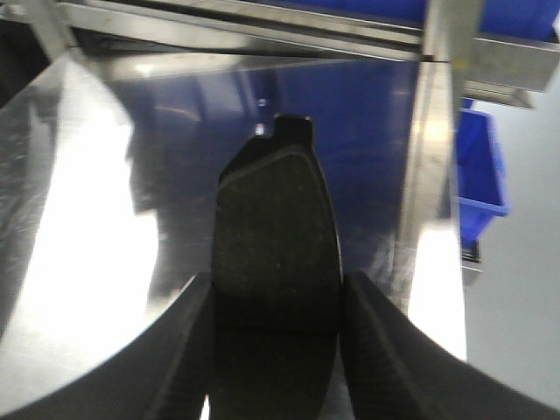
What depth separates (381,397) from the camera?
0.08m

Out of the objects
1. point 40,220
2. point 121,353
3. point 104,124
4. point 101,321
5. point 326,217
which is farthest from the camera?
point 104,124

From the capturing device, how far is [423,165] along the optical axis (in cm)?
48.1

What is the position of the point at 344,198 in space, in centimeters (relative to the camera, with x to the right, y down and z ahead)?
(6.7, 0.3, 45.0)

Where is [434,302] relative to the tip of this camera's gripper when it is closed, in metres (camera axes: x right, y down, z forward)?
(0.130, 0.060, 0.245)

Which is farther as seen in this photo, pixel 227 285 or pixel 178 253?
pixel 178 253

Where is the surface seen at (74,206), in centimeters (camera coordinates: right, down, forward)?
(-22.2, 1.1, 47.3)

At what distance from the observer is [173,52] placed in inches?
27.10

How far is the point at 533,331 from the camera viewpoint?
1246 mm

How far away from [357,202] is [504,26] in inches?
14.58

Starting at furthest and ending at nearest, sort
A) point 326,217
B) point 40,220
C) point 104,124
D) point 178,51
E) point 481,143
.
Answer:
point 481,143, point 178,51, point 104,124, point 40,220, point 326,217

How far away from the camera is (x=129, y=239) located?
17.20 inches

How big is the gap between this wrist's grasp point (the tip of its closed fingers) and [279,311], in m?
0.006

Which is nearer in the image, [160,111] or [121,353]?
[121,353]

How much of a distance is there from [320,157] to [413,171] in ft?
0.34

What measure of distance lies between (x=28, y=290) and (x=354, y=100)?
0.43 metres

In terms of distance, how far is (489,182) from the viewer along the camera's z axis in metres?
1.20

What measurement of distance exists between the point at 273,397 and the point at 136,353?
5.0 cm

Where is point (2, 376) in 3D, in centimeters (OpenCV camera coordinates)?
(-20.7, 13.5, 32.4)

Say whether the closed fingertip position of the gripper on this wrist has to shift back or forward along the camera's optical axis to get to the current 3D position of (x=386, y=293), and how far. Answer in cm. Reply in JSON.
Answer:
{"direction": "forward", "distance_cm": 25.0}

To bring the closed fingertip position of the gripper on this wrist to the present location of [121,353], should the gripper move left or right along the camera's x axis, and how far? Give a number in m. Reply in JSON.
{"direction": "left", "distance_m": 0.028}

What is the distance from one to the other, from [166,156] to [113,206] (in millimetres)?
90

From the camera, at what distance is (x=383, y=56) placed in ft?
2.08

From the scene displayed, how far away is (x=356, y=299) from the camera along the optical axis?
0.10 metres

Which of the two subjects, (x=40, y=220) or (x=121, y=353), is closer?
(x=121, y=353)

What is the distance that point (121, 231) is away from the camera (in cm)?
44.4

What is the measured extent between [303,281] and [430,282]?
0.30m
